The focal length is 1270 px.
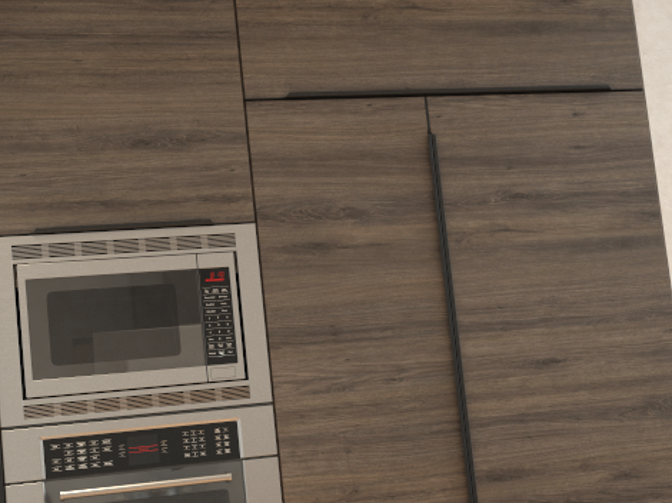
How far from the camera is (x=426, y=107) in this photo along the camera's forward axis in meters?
3.16

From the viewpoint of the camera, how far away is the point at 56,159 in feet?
9.72

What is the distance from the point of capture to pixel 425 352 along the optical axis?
3042mm

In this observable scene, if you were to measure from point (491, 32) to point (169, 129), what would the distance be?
855mm

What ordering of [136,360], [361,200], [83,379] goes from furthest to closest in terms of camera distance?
[136,360] → [361,200] → [83,379]

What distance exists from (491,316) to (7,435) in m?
1.15

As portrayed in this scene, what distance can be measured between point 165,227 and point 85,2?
56 centimetres

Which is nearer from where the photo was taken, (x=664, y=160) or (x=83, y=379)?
(x=83, y=379)

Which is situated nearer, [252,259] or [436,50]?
[252,259]

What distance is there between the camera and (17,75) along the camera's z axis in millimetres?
2985

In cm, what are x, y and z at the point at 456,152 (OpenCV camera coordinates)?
(30, -25, 316)

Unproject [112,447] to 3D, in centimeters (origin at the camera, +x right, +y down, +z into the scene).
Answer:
(-50, 44, 287)

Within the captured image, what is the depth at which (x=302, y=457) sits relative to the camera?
294cm

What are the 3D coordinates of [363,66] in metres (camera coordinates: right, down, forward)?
(0.07, -0.45, 3.15)

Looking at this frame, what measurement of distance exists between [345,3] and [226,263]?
2.37 ft

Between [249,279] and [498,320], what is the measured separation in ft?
2.02

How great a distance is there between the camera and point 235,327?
296cm

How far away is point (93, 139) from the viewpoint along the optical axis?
2.99m

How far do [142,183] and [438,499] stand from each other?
1.01 metres

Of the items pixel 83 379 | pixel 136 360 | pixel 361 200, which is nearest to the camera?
pixel 83 379

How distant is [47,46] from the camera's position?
3011 mm

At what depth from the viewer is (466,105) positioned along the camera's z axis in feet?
10.5
